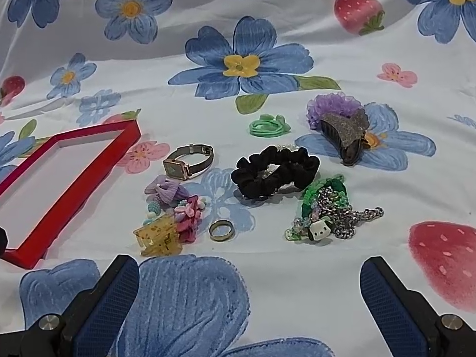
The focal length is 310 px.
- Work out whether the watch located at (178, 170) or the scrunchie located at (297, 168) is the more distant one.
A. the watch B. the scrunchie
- A. the watch
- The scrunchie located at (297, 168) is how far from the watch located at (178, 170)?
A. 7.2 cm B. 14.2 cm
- B. 14.2 cm
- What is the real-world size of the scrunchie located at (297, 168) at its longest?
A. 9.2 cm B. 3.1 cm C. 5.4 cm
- A. 9.2 cm
